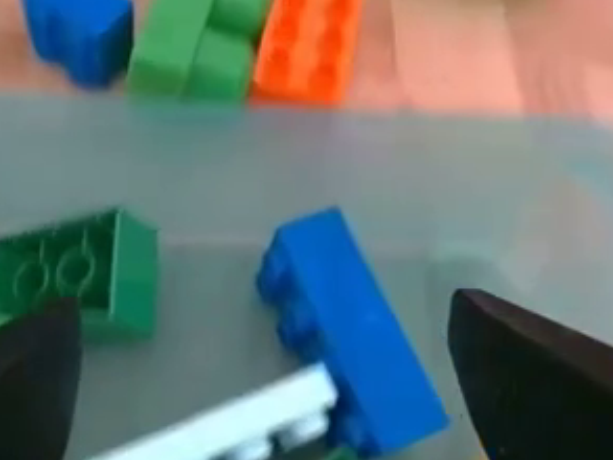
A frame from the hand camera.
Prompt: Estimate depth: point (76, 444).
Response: around 0.19 m

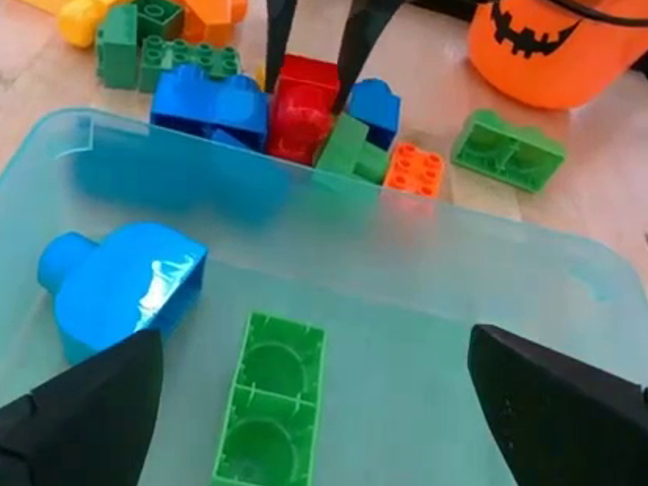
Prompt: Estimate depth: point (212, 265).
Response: around 0.25 m

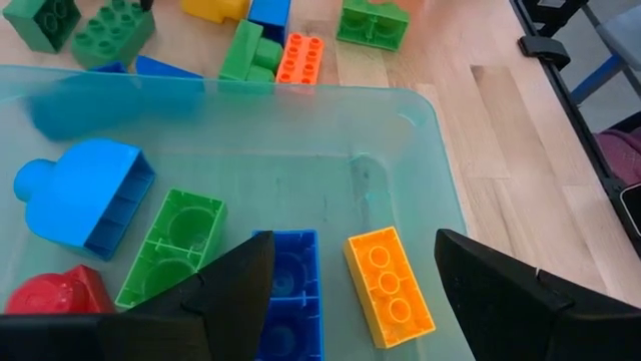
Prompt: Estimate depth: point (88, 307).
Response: around 0.16 m

